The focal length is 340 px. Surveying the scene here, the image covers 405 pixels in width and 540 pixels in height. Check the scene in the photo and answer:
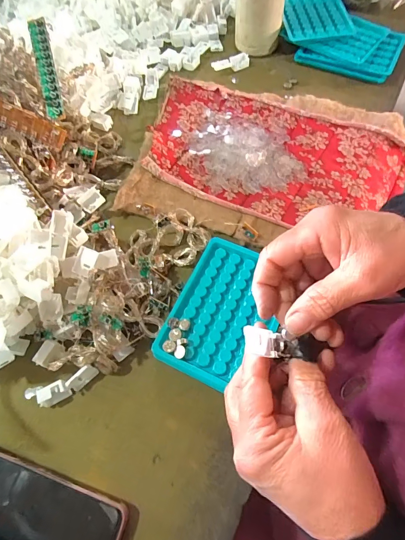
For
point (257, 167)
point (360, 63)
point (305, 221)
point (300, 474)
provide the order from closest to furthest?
point (300, 474), point (305, 221), point (257, 167), point (360, 63)

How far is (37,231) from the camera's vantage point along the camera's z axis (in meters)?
0.313

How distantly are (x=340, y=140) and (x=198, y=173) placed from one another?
0.600ft

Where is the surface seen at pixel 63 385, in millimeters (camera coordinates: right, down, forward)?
(-126, 105, 306)

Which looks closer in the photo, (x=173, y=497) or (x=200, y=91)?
(x=173, y=497)

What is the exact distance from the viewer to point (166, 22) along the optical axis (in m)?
0.527

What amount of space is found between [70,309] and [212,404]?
165mm

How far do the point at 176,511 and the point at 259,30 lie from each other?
58.2 cm

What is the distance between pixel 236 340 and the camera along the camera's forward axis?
30.3cm

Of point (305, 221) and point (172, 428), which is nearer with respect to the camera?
point (305, 221)

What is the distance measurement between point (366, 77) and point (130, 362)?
1.578 feet

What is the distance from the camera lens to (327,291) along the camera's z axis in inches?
8.90

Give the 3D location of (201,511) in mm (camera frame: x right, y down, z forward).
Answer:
(-1, 197, 271)

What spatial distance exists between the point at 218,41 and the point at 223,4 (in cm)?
7.5

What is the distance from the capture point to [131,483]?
0.282 metres

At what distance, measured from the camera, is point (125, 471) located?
0.937ft

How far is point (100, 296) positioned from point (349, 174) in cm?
31.3

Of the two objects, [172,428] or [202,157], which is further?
[202,157]

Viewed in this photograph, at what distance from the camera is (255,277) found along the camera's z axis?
250 mm

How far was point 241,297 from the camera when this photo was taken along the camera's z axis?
0.320 meters

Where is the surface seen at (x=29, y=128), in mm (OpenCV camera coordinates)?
(-186, -153, 367)

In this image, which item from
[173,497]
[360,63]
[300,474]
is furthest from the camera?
[360,63]

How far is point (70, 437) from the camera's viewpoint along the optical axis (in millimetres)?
300
